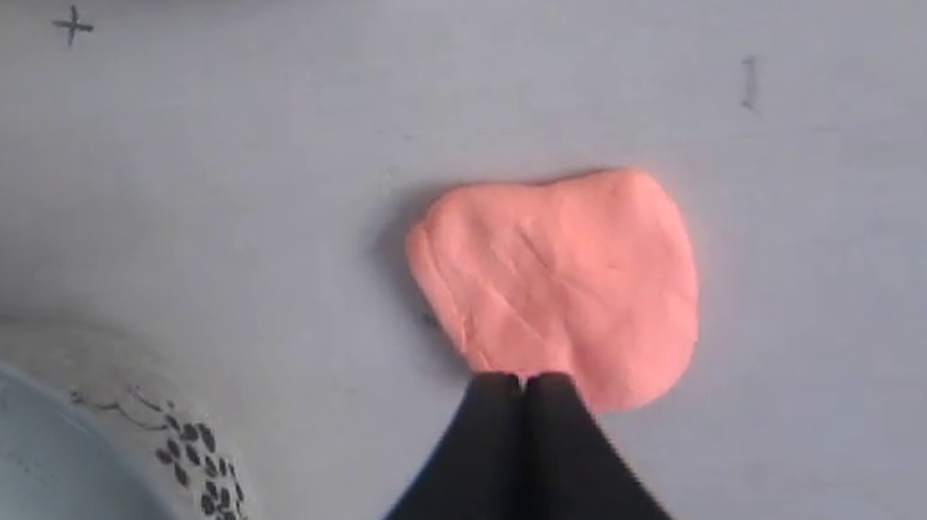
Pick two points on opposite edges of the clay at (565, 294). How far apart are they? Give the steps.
Real span ≈ 6.0 cm
Edges: (431, 309), (698, 281)
Apparent span = √((698 − 431)² + (309 − 281)²) = 268 px
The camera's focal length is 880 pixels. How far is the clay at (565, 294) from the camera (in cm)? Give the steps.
Distance from the camera = focal length × real span / apparent span = 880 × 6.0 / 268 = 19.7 cm
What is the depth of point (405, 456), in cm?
22.5
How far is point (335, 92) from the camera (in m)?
0.204
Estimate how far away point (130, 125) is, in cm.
21.9
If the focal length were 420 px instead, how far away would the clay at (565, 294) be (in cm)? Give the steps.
Distance from the camera = focal length × real span / apparent span = 420 × 6.0 / 268 = 9.4 cm
